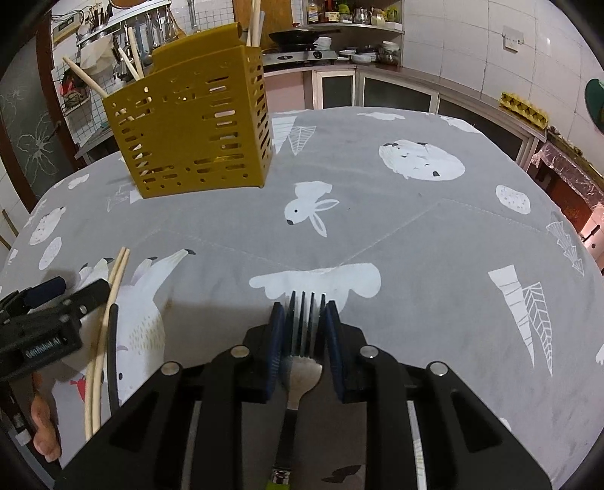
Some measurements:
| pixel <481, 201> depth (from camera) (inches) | 7.1 |
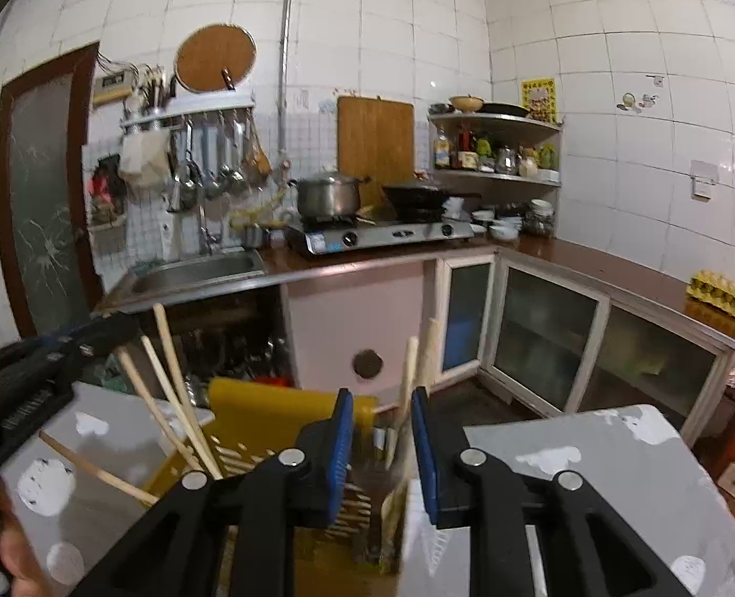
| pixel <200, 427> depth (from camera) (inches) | 7.4 |
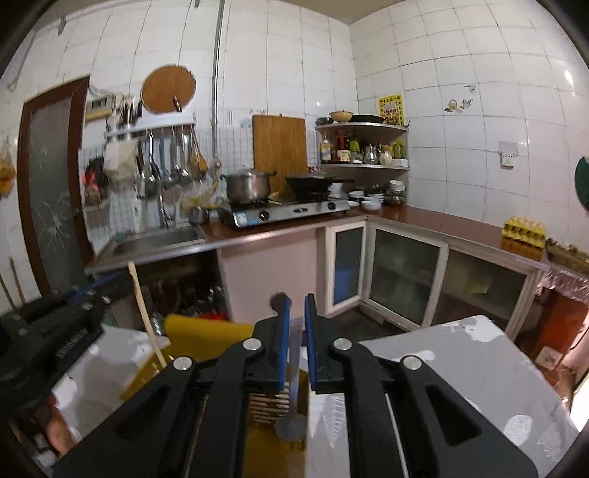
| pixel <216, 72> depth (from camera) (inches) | 45.0 |
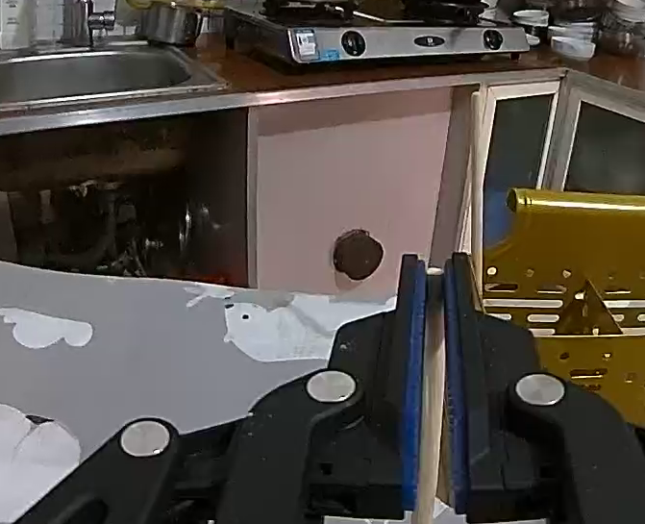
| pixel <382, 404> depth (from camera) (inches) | 3.2 |
